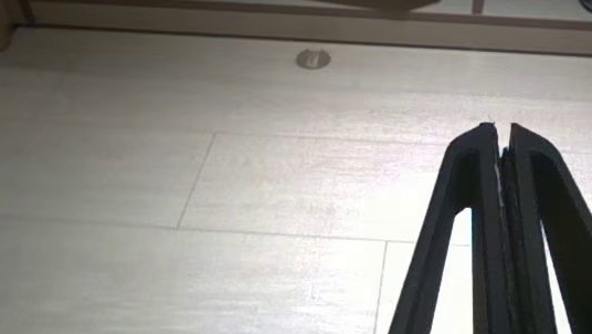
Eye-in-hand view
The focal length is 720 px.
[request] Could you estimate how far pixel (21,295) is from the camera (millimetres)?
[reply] 974 millimetres
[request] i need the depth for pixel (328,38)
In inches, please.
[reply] 50.5 inches
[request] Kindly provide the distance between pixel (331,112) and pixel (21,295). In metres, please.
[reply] 0.502 metres
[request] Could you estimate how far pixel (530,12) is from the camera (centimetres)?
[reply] 118.1 centimetres
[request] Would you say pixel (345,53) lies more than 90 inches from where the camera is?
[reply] no
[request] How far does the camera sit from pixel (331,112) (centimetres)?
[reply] 115.9 centimetres
